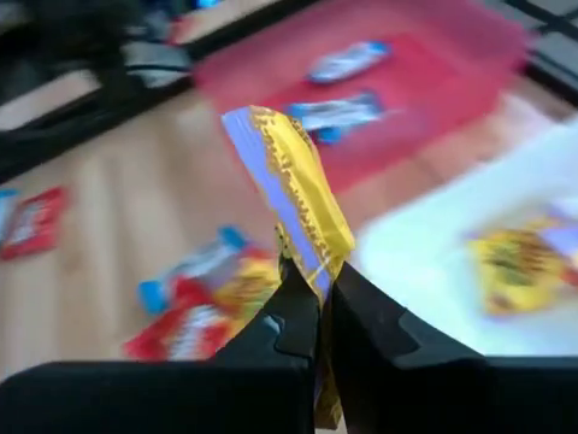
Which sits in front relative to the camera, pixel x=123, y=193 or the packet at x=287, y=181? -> the packet at x=287, y=181
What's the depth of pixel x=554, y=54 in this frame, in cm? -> ~35.6 cm
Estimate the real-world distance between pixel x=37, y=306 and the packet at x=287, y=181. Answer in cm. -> ~36.7 cm
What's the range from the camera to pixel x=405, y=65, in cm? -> ~41.9 cm
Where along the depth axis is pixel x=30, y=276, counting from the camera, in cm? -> ~38.5 cm
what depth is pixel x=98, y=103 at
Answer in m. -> ~0.495 m
